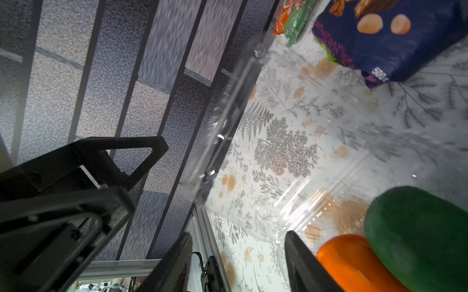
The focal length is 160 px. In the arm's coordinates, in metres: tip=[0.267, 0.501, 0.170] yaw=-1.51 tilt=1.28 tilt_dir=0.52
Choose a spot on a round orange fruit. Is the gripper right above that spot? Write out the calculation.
Round orange fruit: at (346, 257)
Where the gripper would land: (328, 247)
Error right in the picture ~ 0.013 m
Error up in the picture ~ -0.006 m
Picture right, in the arm's axes = (cos(yaw), sin(yaw)) = (cos(-1.51), sin(-1.51)) = (0.061, -0.998)
Picture up, in the arm's axes = (-sin(yaw), cos(yaw)) = (0.998, 0.061)
Move = error right * picture right + error up * picture up = 0.013 * (0.061, -0.998) + (-0.006) * (0.998, 0.061) = (-0.005, -0.013) m
New position = tip + move = (0.267, 0.501) + (-0.005, -0.013) = (0.262, 0.488) m
Distance to move = sqrt((-0.005)**2 + (-0.013)**2) = 0.014 m
Lined up (within 0.02 m)? 0.014 < 0.02, so yes
